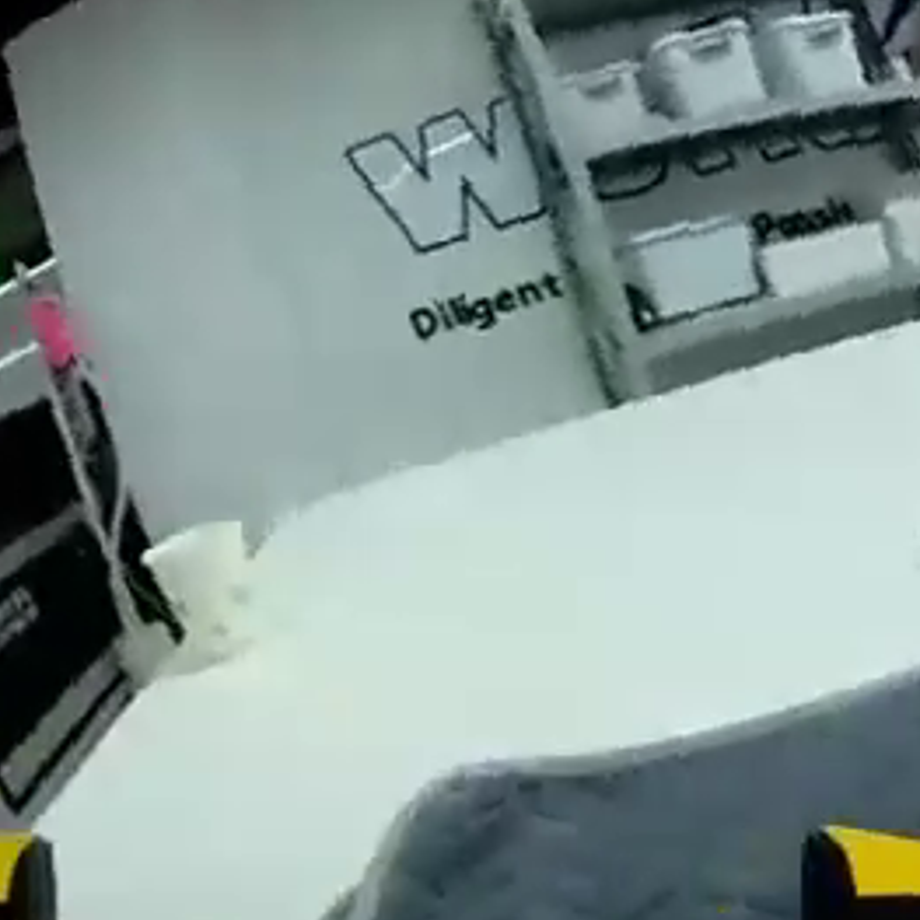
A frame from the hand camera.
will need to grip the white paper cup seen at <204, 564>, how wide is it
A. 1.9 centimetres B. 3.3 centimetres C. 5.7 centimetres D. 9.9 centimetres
C
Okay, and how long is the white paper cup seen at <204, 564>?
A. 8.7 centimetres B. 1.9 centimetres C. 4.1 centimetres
A
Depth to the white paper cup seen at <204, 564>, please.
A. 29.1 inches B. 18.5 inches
B
